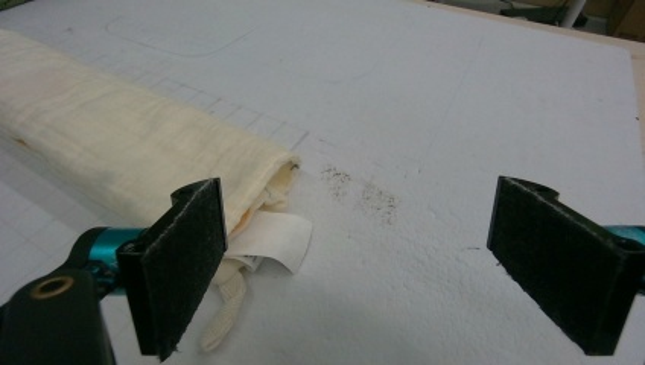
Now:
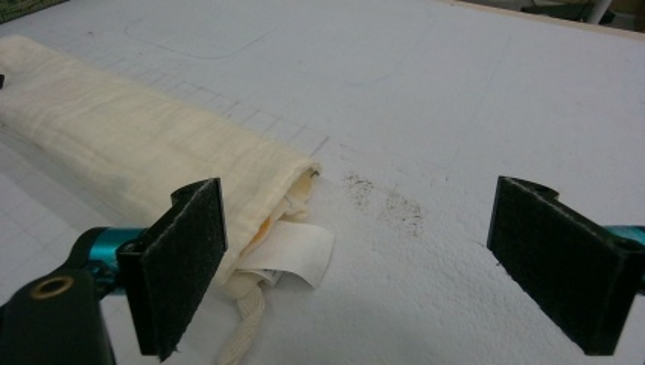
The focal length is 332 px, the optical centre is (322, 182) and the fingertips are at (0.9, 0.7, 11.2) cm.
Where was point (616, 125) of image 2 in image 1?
[578, 121]
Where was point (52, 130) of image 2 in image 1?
[39, 124]
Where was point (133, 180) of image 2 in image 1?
[121, 174]
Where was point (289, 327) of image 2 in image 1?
[269, 309]
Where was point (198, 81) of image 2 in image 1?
[181, 78]
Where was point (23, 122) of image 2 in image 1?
[9, 114]
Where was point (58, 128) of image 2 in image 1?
[46, 123]
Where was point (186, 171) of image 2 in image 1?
[173, 167]
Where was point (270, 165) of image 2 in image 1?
[251, 159]
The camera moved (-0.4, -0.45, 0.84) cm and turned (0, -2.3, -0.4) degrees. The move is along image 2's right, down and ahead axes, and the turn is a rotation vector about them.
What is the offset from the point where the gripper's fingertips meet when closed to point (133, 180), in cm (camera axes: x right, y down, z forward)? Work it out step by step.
Match in image 1: (121, 174)
Lens distortion: small
With the camera's turn undone = (121, 174) rotated by (0, 2.3, 0.4) degrees = (139, 173)
Disparity in y = 173 − 180 = -7 px, too small to triangulate
Estimated depth ≈ 16.1 cm
Right of the camera = (x − centre x) × depth / focal length = (133 − 322) × 16.1 / 332 = -9.2 cm
Down from the camera = (y − centre y) × depth / focal length = (180 − 182) × 16.1 / 332 = -0.1 cm
From the fingertips = (right, down, depth) − fingertips = (-9.2, -0.1, 16.1) − (0.9, 0.7, 11.2) = (-10.1, -0.8, 4.9) cm
Between the fingers? no
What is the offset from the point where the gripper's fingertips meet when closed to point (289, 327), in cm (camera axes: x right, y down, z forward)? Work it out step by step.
Match in image 1: (269, 309)
Lens distortion: small
With the camera's turn undone = (269, 309) rotated by (0, 2.3, 0.4) degrees = (282, 308)
Disparity in y = 308 − 327 = -19 px
Pixels from centre = 308 − 182 = 126 px
Depth = (focal length × move down − pixels from centre × move ahead) / disparity = (332 × (-0.45) − 126 × 0.84) / (-19) = (-149.4 − 105.84) / (-19) = -255.24 / (-19) = 13.4 cm
Right of the camera = (x − centre x) × depth / focal length = (289 − 322) × 13.4 / 332 = -1.3 cm
Down from the camera = (y − centre y) × depth / focal length = (327 − 182) × 13.4 / 332 = 5.9 cm
From the fingertips = (right, down, depth) − fingertips = (-1.3, 5.9, 13.4) − (0.9, 0.7, 11.2) = (-2.2, 5.2, 2.2) cm
Between the fingers? no
